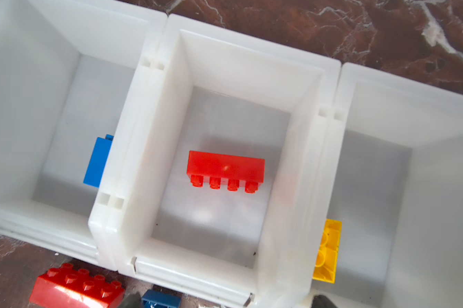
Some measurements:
What does the arm have to do, in the gripper's frame, to bring its fingertips to the long red lego at column 226, row 168, in centimeters? Number only. Positive means right and down and forward.
+0.4, -0.3, +11.1
